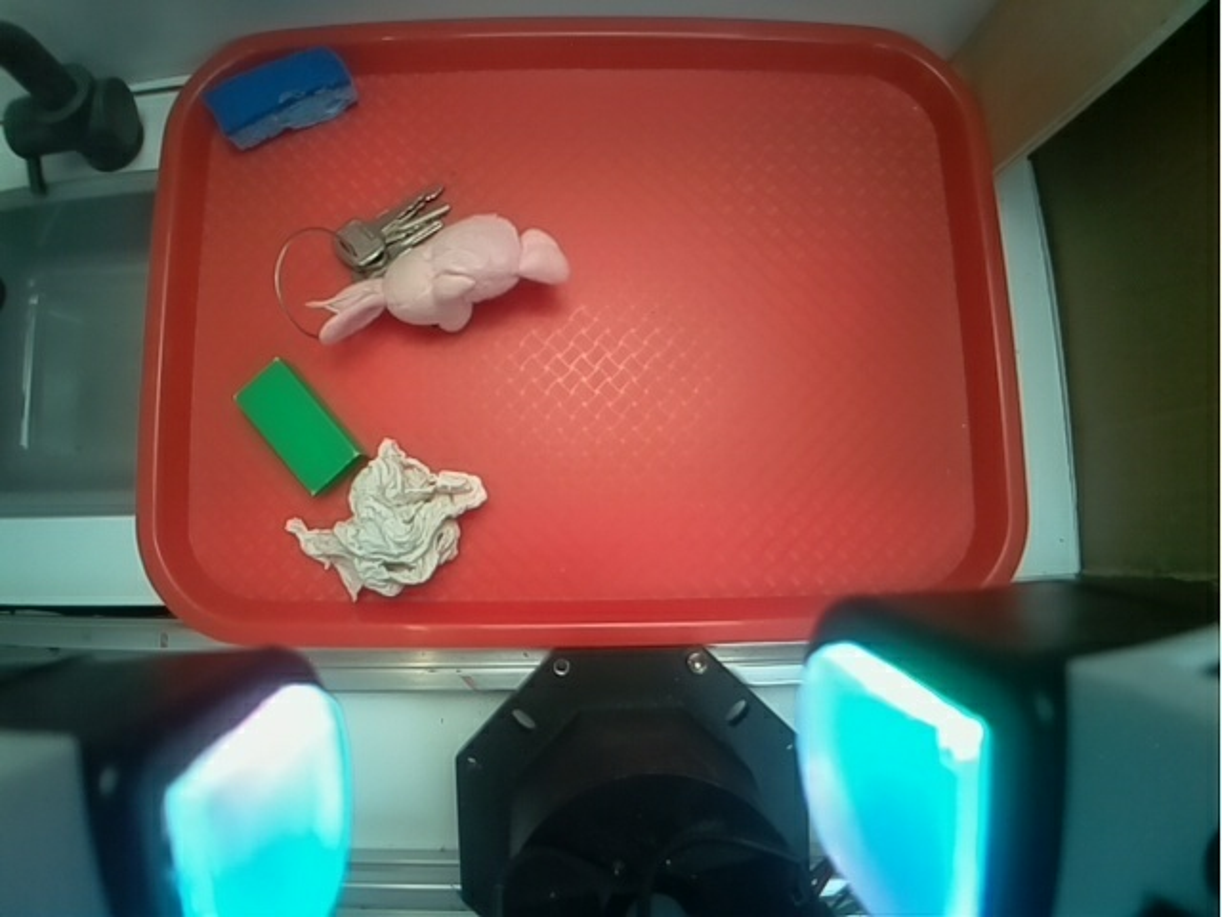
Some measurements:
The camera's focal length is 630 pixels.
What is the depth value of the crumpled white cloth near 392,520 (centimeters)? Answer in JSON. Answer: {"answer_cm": 28.4}
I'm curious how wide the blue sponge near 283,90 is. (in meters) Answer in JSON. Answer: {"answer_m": 0.036}
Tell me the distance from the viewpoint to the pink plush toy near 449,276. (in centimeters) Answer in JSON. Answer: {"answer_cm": 28.0}
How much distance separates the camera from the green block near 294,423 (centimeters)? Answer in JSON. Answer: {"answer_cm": 29.1}
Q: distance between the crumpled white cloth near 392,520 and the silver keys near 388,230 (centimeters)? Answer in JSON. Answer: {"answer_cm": 14.2}
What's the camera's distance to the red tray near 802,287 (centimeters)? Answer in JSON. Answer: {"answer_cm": 31.2}
